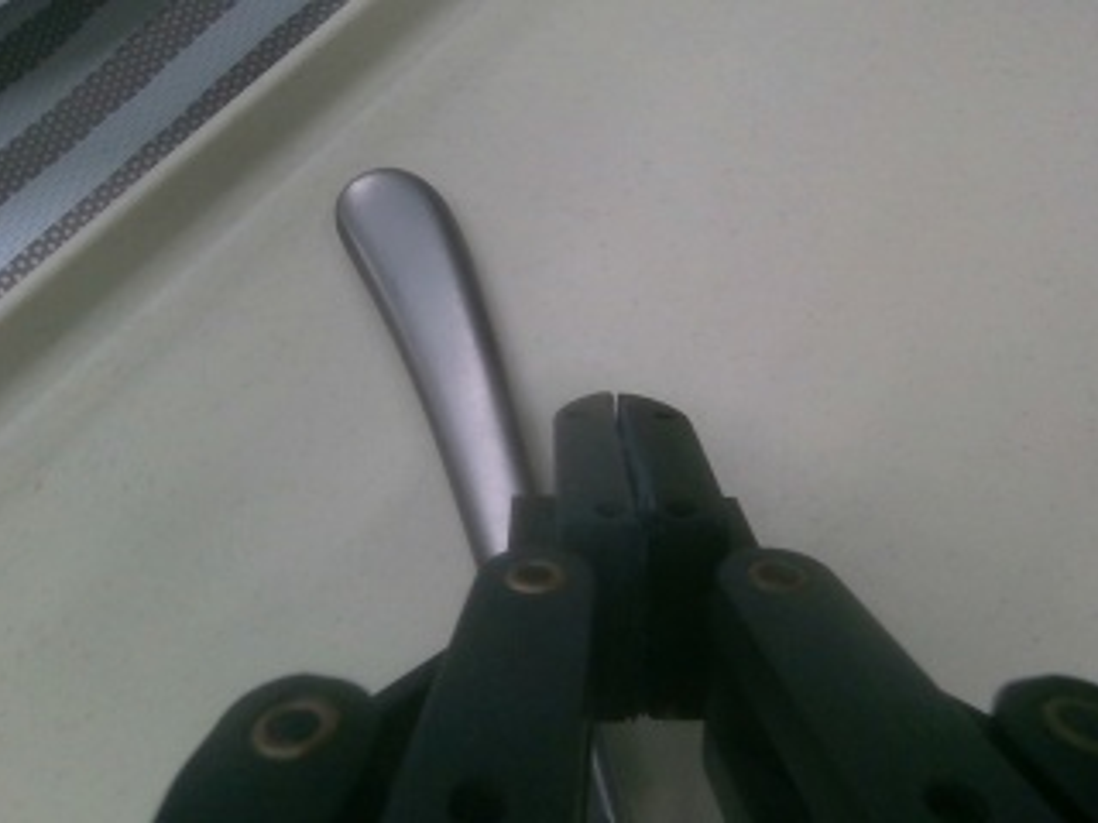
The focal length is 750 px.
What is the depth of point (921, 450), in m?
0.115
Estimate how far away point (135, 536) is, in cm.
11.6
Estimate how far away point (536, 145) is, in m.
0.134
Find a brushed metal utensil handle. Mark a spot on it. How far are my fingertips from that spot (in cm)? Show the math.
Where the fingertips would meet: pixel (606, 461), depth ≈ 11.4 cm
Brushed metal utensil handle: pixel (437, 334), depth ≈ 12.1 cm
Forward = object depth − fingertip depth = 12.1 − 11.4 = 0.7 cm
Right of the fingertips ≈ -2.7 cm
Down from the fingertips ≈ -2.0 cm
Total distance = √(forward² + right² + down²) = √(0.7² + (-2.7)² + (-2.0)²) = 3.4 cm
